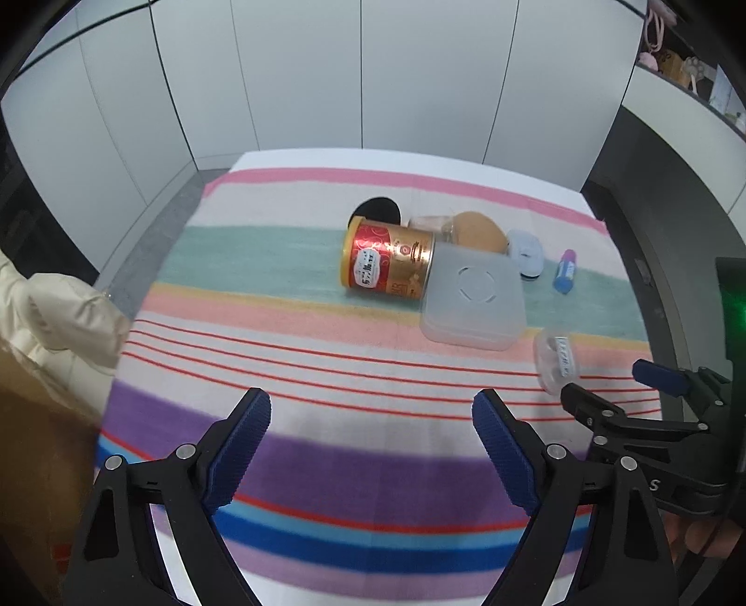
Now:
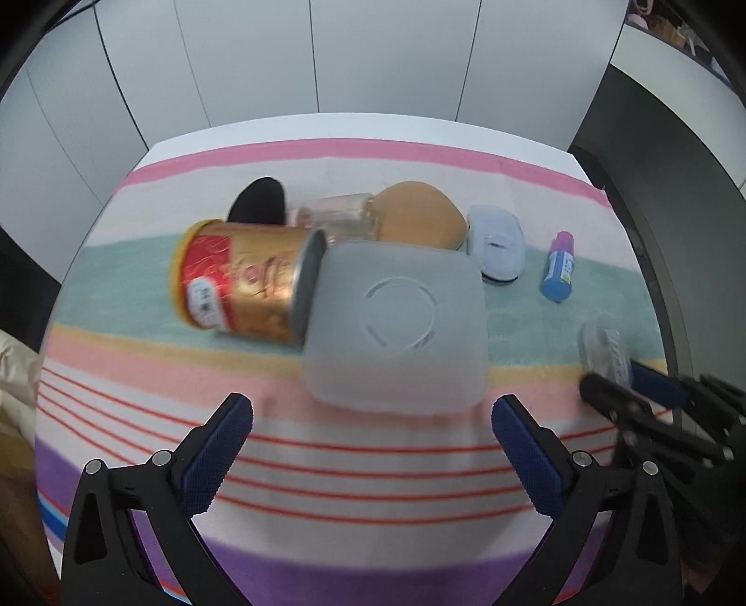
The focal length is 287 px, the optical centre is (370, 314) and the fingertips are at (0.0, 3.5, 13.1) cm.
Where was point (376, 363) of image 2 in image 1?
[466, 308]
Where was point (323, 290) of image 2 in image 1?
[433, 268]
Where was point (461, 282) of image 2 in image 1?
[508, 272]
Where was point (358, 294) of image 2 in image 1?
[454, 272]
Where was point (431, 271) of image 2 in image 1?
[492, 264]
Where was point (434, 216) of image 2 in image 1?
[488, 234]
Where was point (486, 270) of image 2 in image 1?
[519, 269]
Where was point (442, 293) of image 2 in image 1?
[499, 277]
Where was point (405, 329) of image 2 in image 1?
[480, 292]
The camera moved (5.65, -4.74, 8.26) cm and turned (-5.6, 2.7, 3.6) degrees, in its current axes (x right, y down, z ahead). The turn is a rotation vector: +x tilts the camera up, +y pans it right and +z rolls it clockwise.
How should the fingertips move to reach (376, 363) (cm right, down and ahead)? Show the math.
In image 1: (466, 308)
Lens distortion: small
Without the rotation = (466, 308) rotated by (5.6, -2.7, -3.6) degrees = (450, 275)
Shift in y = 275 − 363 = -88 px
Pixels from centre = 275 − 314 = -39 px
Depth = (focal length × move down − pixels from centre × move ahead) / shift = (287 × (-4.74) − (-39) × 8.26) / (-88) = (-1360.38 − (-322.14)) / (-88) = -1038.24 / (-88) = 11.8 cm
Right of the camera = (x − centre x) × depth / focal length = (376 − 370) × 11.8 / 287 = 0.2 cm
Down from the camera = (y − centre y) × depth / focal length = (363 − 314) × 11.8 / 287 = 2.0 cm
Offset = (right, down, depth) − fingertips = (0.2, 2.0, 11.8) − (0.0, 3.5, 13.1) = (0.2, -1.5, -1.3) cm
Is that point where the fingertips would close? maybe
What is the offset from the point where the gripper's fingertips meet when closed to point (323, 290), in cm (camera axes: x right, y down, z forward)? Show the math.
In image 1: (433, 268)
Lens distortion: small
Without the rotation = (433, 268) rotated by (5.6, -2.7, -3.6) degrees = (416, 236)
Shift in x = 416 − 323 = 93 px
Pixels from centre = 416 − 370 = 46 px
Depth = (focal length × move right − pixels from centre × move ahead) / shift = (287 × 5.65 − 46 × 8.26) / 93 = (1621.55 − 379.96) / 93 = 1241.59 / 93 = 13.4 cm
Right of the camera = (x − centre x) × depth / focal length = (323 − 370) × 13.4 / 287 = -2.2 cm
Down from the camera = (y − centre y) × depth / focal length = (290 − 314) × 13.4 / 287 = -1.1 cm
Offset = (right, down, depth) − fingertips = (-2.2, -1.1, 13.4) − (0.0, 3.5, 13.1) = (-2.2, -4.6, 0.3) cm
Is that point where the fingertips would close? no
